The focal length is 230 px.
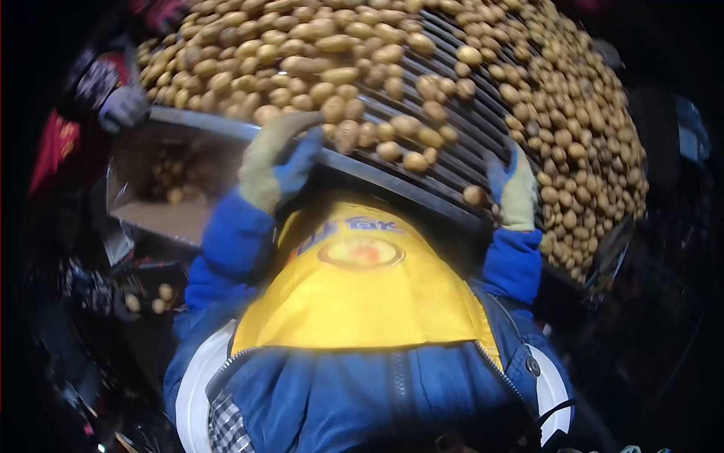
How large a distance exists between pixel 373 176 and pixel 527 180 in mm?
261

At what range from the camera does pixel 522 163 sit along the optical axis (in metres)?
0.316

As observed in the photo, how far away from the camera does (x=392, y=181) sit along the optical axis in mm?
385

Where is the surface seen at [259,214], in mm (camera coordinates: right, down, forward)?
(-143, -45, 255)

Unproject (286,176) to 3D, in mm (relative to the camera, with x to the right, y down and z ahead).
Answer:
(-104, -87, 243)

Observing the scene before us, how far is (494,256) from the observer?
351mm

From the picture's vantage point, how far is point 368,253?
0.731 ft

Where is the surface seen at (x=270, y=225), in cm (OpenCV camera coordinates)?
(-13.2, -3.3, 26.6)

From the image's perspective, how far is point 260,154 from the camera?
0.220 m

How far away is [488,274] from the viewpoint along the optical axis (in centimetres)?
36.4

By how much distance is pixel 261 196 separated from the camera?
0.246 meters

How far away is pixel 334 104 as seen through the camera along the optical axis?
32.4 centimetres

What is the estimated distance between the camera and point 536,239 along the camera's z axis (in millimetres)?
324
